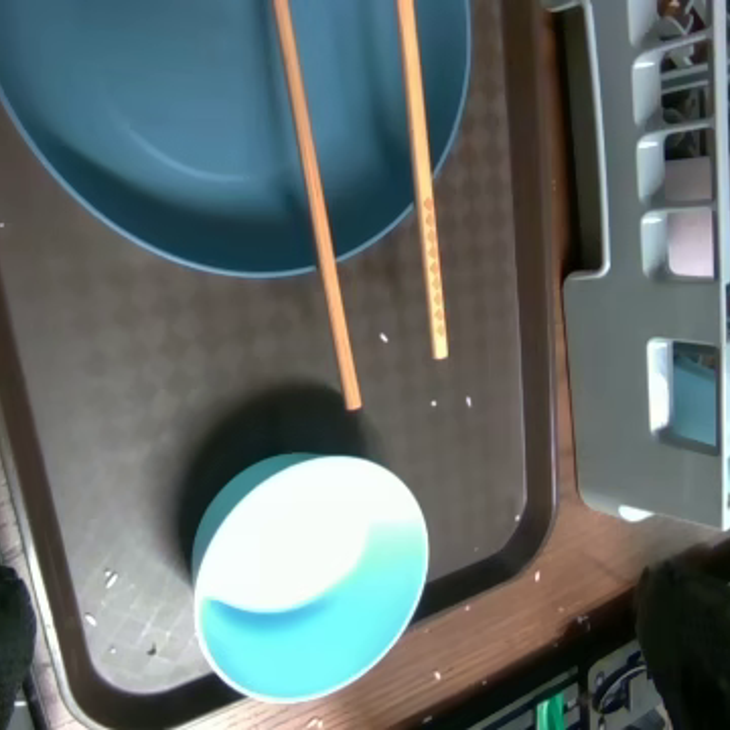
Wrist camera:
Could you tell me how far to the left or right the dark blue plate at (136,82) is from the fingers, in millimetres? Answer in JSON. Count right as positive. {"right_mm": -81}
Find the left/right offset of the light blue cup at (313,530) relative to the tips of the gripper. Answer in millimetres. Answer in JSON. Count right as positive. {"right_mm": -8}
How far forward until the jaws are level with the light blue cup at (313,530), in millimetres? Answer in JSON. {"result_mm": 202}
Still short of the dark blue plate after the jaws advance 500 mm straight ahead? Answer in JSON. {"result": false}
